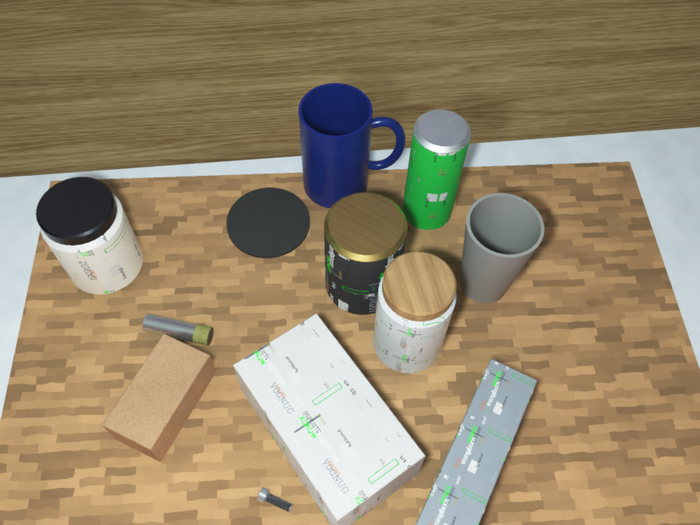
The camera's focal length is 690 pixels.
From where the camera stands, is the jar located at 413,310 or the coaster located at 267,222 closer?
A: the jar
B: the coaster
Answer: A: the jar
How far back from the lens is the bolt located at 273,499?
A: 35.2 cm
B: 58.1 cm
Answer: B: 58.1 cm
Tell me how far into the scene the box located at 160,397 sits, measured from the camera.
A: 249.7 cm
B: 59.3 cm
C: 95.8 cm
D: 154.7 cm
Answer: B: 59.3 cm
Which one is deeper in the image, the spot at 445,327 or the spot at 59,42?
A: the spot at 445,327
B: the spot at 59,42
Answer: B: the spot at 59,42
